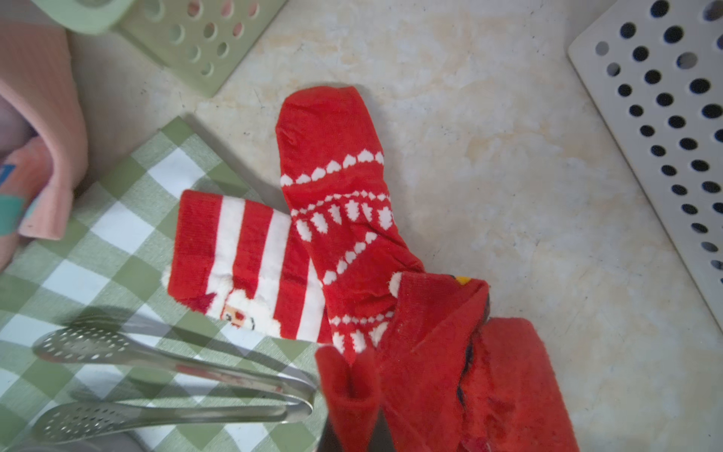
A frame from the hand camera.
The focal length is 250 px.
If the camera were level and pointing due south, would the striped Santa sock seen at (x=242, y=265) be toward the west or east?
Answer: east
A puck slides from the striped Santa sock seen at (x=242, y=265) horizontally toward the left border of the image. Will it go over the image's central vertical line?
Answer: no
